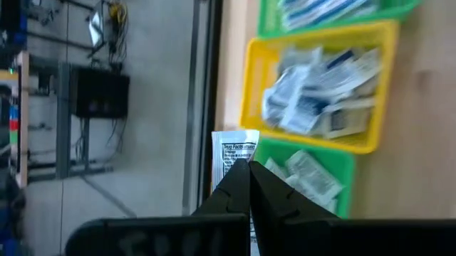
Tell me how wide the yellow basket located at (371,35) is. Give it in centimeters. Tell me briefly.
Answer:
Close to 15.4 cm.
Of the two, the green basket located at (336,160) and the yellow basket located at (371,35), which one is farther back? Tell me briefly.
Answer:
Looks like the green basket.
Measure the yellow basket located at (371,35) to the green basket located at (336,160), straight line. Give it in centimeters. Answer in a sentence.
Answer:
The distance is about 13.5 cm.
